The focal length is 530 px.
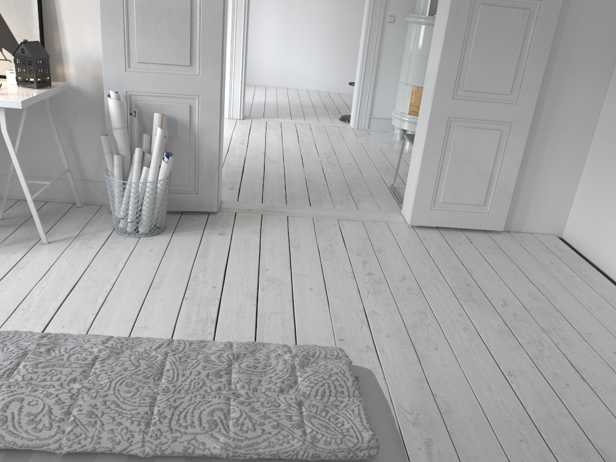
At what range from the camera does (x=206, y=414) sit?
102 cm

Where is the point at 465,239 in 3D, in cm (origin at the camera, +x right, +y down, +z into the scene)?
(105, 7, 355)

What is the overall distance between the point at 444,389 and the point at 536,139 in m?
2.11

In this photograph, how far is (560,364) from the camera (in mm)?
2332

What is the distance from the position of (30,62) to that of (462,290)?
2690 mm

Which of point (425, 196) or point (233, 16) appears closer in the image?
point (425, 196)

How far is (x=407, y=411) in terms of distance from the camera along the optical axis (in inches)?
77.2

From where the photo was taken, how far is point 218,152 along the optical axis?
133 inches

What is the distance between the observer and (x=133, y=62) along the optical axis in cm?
306

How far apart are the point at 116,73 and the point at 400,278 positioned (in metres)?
1.99

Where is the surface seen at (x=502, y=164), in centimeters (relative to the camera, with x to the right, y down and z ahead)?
(128, -42, 351)

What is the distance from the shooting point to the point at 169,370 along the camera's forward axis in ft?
3.70

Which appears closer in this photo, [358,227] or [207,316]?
[207,316]

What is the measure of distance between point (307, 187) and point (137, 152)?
5.01 ft

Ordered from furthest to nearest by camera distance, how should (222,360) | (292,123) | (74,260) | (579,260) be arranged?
(292,123), (579,260), (74,260), (222,360)

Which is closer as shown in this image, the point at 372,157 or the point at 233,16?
the point at 372,157

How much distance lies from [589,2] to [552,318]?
194 cm

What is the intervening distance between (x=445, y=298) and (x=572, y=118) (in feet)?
5.38

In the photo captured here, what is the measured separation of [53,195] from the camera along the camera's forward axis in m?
3.47

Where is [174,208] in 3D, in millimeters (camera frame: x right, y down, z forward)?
(-863, -134, 3455)

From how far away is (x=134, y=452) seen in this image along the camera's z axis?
95 centimetres

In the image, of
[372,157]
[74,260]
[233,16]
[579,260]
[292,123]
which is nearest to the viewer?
[74,260]

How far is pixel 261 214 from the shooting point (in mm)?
3620
